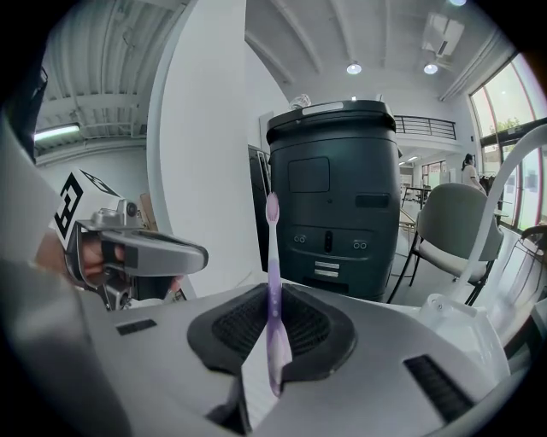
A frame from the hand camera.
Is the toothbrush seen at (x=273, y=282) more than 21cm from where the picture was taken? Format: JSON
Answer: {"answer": false}
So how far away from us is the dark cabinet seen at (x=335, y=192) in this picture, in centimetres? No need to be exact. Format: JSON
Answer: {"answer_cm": 41}
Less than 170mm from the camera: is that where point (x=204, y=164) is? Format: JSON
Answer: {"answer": false}
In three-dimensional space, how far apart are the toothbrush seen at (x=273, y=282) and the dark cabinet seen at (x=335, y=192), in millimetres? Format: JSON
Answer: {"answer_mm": 395}
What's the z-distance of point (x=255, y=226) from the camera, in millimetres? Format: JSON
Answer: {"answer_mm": 407}
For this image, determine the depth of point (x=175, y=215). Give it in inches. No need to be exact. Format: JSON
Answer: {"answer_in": 8}
